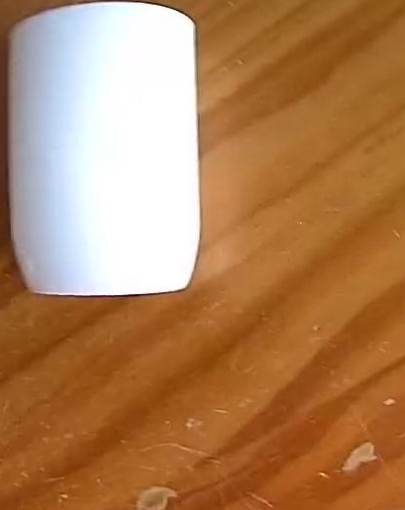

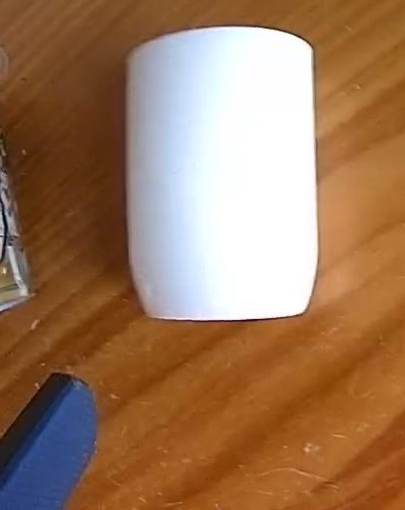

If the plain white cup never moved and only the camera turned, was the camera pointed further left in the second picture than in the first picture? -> yes
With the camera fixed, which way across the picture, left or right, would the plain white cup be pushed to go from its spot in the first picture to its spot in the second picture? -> right
